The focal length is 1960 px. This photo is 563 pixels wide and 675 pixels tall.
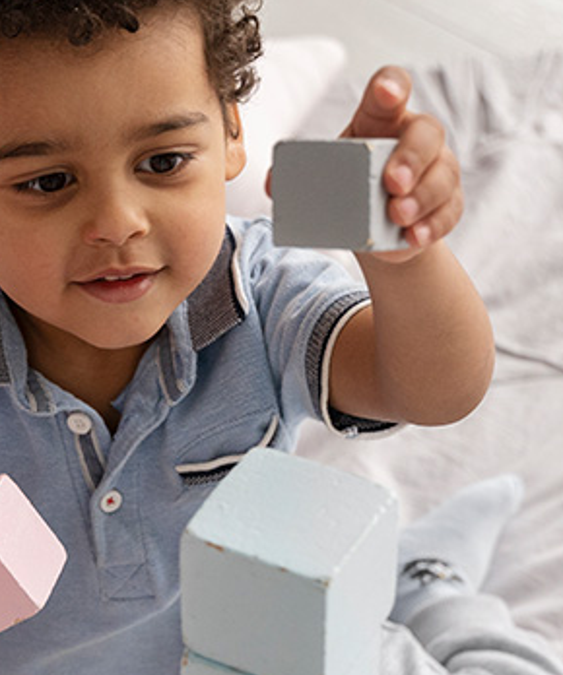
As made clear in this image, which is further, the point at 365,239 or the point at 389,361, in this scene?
the point at 389,361

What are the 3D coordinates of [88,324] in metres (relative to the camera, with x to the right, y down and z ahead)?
(-0.10, -0.01, 1.00)

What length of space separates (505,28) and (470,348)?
1334 mm

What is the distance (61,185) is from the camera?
0.97 metres

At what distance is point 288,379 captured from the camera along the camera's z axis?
1.08 meters

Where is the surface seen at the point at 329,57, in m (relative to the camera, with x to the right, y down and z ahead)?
(0.05, -0.29, 2.05)

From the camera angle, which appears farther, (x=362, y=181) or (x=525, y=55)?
(x=525, y=55)

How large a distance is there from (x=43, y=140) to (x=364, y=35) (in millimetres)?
1363

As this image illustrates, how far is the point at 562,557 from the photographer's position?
1547 millimetres

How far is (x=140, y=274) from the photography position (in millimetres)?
982

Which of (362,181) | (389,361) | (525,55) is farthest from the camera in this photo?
(525,55)

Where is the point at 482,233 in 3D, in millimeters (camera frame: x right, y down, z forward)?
(186, -95, 1851)

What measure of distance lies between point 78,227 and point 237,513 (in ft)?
0.87

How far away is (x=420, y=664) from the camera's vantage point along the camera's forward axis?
4.24 feet

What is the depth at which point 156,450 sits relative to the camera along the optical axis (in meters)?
1.09

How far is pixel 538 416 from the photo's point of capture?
1.69 meters

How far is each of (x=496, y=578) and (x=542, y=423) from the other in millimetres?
191

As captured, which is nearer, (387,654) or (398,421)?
(398,421)

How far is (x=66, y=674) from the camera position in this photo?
1.14 meters

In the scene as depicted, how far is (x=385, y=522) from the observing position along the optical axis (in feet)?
2.46

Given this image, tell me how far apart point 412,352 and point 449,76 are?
3.64 ft

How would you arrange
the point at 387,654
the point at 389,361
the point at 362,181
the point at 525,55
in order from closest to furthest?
the point at 362,181
the point at 389,361
the point at 387,654
the point at 525,55

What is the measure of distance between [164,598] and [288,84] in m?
0.95
